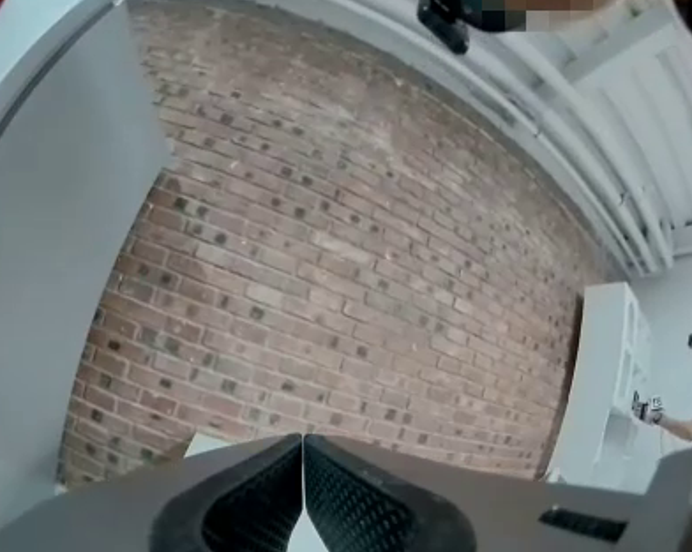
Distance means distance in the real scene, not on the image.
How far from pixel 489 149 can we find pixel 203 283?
4.802 feet

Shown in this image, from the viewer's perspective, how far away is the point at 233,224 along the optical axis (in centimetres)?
75.7

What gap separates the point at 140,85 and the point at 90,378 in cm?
77.5

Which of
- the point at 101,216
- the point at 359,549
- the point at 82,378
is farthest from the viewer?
the point at 82,378

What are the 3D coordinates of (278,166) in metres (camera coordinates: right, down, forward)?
(-0.215, -0.367, 0.842)

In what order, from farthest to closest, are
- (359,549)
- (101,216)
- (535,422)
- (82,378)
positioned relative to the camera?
(535,422) → (82,378) → (101,216) → (359,549)

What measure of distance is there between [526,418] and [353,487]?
1.517 metres

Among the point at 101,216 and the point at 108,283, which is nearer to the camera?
the point at 101,216

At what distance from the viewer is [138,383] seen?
1.877ft

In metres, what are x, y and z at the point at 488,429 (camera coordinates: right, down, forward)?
(0.641, 0.641, 1.008)

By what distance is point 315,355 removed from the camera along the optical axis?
784 mm

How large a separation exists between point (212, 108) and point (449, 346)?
1.214m

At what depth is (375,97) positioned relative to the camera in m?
1.059

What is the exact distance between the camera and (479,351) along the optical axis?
3.398 ft

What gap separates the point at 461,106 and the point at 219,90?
116.4 centimetres

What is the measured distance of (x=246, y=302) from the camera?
2.407ft

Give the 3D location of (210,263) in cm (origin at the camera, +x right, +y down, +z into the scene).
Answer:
(-39.0, -4.3, 71.4)

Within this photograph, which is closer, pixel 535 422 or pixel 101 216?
pixel 101 216

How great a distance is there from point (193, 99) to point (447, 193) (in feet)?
3.391

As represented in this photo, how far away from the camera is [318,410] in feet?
2.486

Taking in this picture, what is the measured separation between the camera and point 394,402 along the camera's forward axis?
2.816 ft

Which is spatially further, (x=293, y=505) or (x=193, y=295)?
(x=193, y=295)

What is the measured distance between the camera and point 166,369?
2.010 ft
